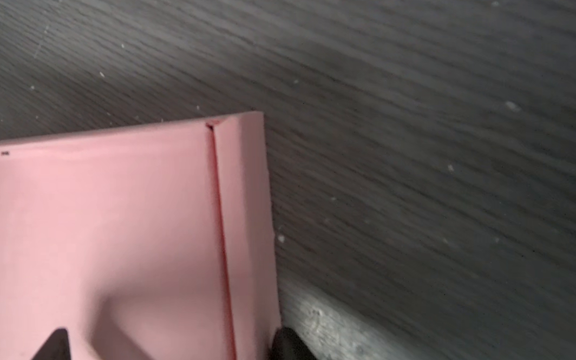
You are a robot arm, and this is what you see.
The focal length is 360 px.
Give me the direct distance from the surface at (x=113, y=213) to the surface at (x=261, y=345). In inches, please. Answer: My estimate is 1.9 in.
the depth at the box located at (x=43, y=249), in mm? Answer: Depth: 92 mm.
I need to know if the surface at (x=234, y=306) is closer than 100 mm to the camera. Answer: Yep.
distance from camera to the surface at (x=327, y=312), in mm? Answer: The camera is 130 mm from the surface at (x=327, y=312).
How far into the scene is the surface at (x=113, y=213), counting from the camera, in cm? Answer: I'd say 8.6 cm.
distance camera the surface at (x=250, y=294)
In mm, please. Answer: Estimated at 88 mm.
